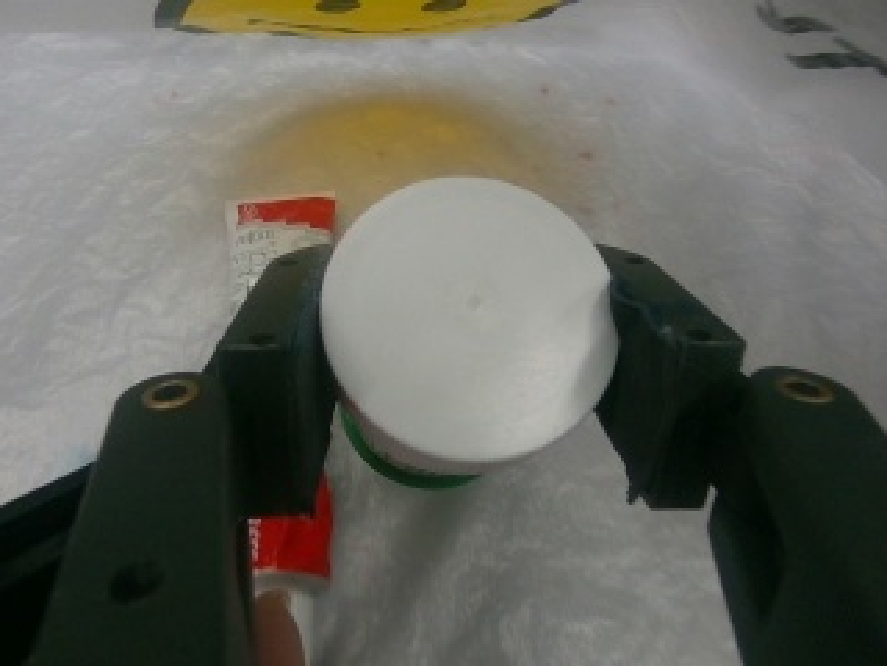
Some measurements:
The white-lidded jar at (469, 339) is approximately 3.7 cm in width.
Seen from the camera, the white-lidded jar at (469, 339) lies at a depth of 7.4 cm.
